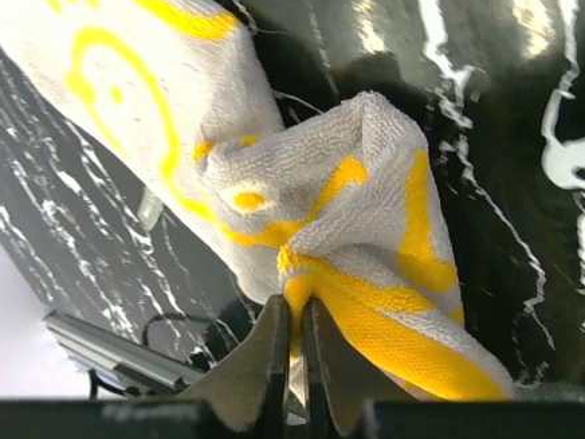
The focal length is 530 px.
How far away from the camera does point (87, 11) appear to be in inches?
9.32

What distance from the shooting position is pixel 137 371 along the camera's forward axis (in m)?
0.547

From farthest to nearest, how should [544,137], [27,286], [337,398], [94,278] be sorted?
[27,286] → [94,278] → [544,137] → [337,398]

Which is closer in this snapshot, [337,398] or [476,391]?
[337,398]

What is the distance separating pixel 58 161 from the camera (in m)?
0.381

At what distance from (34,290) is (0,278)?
58 mm

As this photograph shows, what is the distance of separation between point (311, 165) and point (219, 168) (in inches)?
1.20

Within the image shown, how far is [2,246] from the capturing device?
0.682 metres

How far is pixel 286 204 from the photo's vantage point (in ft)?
0.602

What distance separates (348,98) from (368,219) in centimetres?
4.7

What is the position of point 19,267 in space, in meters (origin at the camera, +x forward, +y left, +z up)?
(0.654, 0.339, -0.060)

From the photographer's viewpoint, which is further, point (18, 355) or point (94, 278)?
point (18, 355)

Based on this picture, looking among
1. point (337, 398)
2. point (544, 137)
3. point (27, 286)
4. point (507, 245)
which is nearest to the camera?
point (337, 398)

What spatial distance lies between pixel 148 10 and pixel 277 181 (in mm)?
89

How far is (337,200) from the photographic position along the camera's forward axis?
0.179 metres

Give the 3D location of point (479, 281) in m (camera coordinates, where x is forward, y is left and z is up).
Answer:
(0.186, -0.067, -0.022)

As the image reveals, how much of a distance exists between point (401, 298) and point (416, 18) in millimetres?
82

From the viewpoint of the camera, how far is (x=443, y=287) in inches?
6.75

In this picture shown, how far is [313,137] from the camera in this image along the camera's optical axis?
0.172 meters

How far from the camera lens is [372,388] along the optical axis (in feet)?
0.265

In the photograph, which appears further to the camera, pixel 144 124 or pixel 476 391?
pixel 144 124

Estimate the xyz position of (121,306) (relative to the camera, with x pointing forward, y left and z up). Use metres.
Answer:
(0.473, 0.154, -0.079)

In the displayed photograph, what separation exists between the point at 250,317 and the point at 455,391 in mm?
179
